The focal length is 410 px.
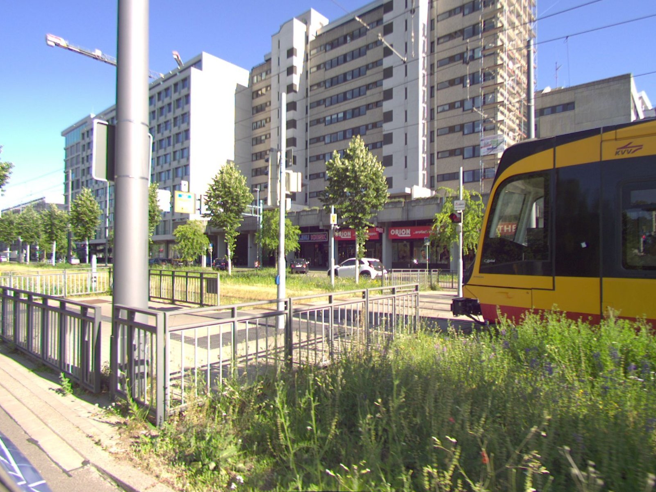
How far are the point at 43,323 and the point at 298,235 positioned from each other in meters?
33.5

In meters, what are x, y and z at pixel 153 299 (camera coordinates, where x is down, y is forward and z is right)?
(1.69, 13.46, -5.76)

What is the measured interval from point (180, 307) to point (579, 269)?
982cm

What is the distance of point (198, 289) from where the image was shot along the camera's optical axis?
1880 cm

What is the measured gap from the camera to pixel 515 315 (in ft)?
20.9

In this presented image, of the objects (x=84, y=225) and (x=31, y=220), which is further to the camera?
(x=31, y=220)

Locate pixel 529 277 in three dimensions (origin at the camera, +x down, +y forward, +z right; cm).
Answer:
(46, 617, 303)

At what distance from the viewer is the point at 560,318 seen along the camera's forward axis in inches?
236

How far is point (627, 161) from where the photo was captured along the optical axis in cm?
552

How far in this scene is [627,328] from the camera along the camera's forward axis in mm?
5017

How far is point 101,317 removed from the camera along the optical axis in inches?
384

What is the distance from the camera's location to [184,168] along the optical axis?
66.5m

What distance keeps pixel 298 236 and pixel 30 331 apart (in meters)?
34.6

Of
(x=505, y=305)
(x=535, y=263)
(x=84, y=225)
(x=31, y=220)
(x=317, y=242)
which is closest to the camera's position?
(x=535, y=263)

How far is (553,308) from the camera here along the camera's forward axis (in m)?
6.03

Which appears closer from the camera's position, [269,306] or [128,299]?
[269,306]

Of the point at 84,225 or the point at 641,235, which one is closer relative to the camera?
the point at 641,235

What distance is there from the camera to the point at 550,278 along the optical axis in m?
6.06

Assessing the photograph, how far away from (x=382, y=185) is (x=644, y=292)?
1428cm

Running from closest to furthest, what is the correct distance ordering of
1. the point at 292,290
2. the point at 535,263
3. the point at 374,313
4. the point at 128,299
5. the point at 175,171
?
the point at 535,263 → the point at 374,313 → the point at 128,299 → the point at 292,290 → the point at 175,171

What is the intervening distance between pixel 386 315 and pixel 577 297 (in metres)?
5.29

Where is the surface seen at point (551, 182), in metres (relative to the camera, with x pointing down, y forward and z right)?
(-0.93, 6.13, 3.34)

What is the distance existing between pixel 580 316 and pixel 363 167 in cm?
1374
